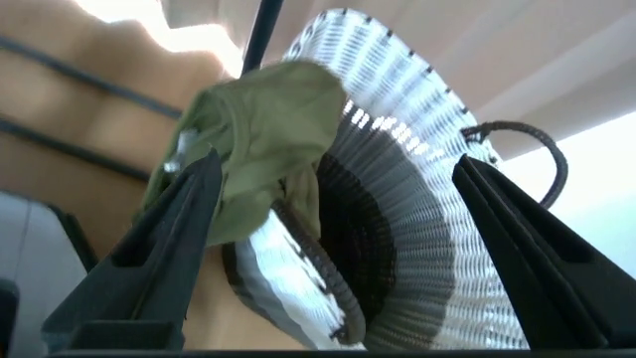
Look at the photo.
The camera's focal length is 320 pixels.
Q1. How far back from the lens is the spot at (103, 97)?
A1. about 65.6 cm

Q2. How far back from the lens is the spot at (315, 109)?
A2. about 25.4 cm

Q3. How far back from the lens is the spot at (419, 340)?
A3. about 48.1 cm

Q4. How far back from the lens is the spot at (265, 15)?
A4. about 28.5 cm

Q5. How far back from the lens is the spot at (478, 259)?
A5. about 46.6 cm

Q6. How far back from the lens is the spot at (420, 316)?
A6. about 51.1 cm

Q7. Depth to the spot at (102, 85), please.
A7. about 66.0 cm

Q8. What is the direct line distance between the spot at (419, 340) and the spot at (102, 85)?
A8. about 77.7 cm

